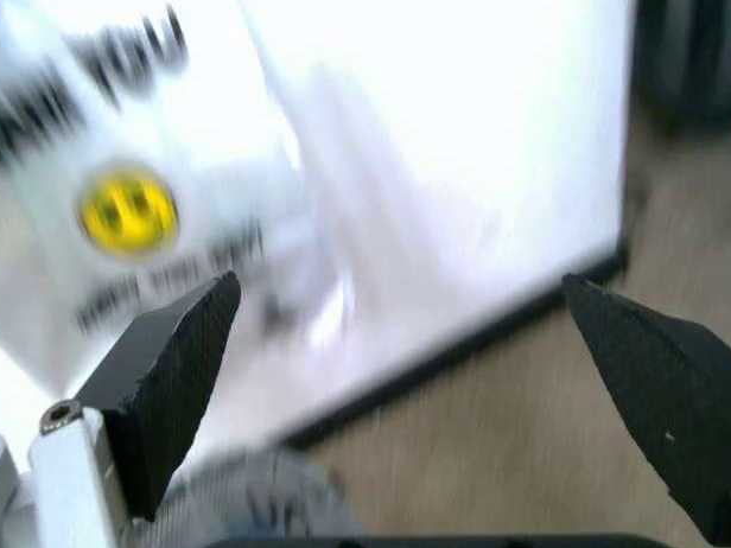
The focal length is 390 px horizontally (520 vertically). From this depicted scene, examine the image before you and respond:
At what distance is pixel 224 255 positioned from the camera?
36.8 cm

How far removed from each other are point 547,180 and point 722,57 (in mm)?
405

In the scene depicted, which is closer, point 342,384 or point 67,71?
point 67,71

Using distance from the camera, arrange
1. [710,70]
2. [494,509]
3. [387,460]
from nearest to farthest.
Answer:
[494,509] < [387,460] < [710,70]

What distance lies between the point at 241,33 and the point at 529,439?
45.0 cm

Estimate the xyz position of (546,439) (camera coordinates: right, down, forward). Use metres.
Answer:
(0.218, 0.150, 0.464)

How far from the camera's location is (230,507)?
0.278m

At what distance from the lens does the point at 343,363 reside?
1.700ft

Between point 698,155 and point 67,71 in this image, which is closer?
point 67,71

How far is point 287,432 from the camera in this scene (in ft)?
1.842

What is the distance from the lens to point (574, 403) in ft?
1.558

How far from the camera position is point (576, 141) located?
43.8 centimetres

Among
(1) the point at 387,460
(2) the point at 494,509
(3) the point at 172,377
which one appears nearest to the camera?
(3) the point at 172,377

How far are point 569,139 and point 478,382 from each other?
258 mm

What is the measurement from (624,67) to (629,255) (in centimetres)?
23.7

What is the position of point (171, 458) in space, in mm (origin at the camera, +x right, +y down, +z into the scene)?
(-42, 30, 81)

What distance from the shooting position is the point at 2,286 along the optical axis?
12.54 inches

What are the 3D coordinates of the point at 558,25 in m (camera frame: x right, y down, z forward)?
(0.189, -0.183, 0.380)

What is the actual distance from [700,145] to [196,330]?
79.9 centimetres

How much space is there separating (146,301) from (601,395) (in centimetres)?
53.3

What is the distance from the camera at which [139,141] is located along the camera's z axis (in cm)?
32.1

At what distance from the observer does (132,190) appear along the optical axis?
0.344 metres

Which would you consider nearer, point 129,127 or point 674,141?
point 129,127
